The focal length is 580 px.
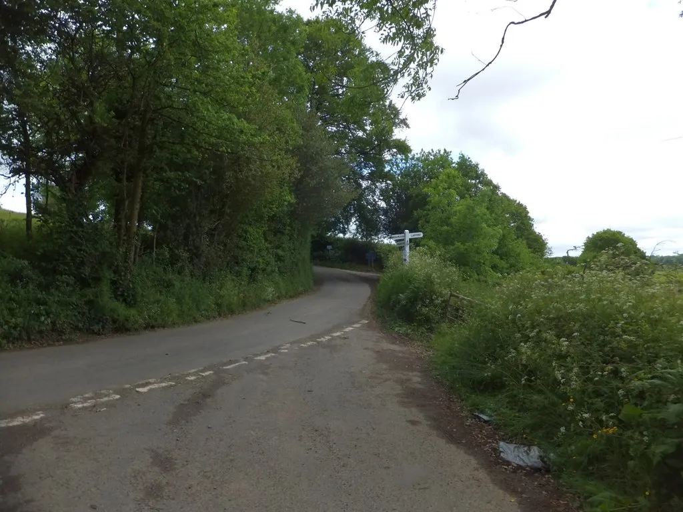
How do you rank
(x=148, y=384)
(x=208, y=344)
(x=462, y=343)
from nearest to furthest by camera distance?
(x=148, y=384)
(x=462, y=343)
(x=208, y=344)

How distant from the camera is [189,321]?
15344 mm

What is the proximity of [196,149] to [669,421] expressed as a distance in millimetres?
13507

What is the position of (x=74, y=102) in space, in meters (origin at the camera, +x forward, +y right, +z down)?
(12.77, -5.92, -3.41)

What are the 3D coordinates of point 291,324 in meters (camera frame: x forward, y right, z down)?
(16.78, -1.47, 1.99)

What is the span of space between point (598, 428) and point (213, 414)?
4.21 meters

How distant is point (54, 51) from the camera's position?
12141 mm

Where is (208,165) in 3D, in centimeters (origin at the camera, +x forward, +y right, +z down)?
(1748, -404, -277)

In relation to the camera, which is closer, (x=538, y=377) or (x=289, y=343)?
(x=538, y=377)

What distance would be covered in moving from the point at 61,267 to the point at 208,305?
4.89 m

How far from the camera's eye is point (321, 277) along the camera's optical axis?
126ft

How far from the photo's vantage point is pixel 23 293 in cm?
1104

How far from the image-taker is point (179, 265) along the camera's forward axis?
56.9 ft

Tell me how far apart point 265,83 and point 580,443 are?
611 inches

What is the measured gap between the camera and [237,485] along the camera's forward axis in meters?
4.80

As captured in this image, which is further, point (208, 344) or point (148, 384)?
point (208, 344)

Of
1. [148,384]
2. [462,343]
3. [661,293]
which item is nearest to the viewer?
[661,293]

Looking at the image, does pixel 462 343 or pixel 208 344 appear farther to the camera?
pixel 208 344

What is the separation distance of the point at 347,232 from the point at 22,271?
40.9 metres

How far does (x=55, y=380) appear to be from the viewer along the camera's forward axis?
792 cm

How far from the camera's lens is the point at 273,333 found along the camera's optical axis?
48.0 ft

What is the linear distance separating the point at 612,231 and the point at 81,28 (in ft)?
55.2

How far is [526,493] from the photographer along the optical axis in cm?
514
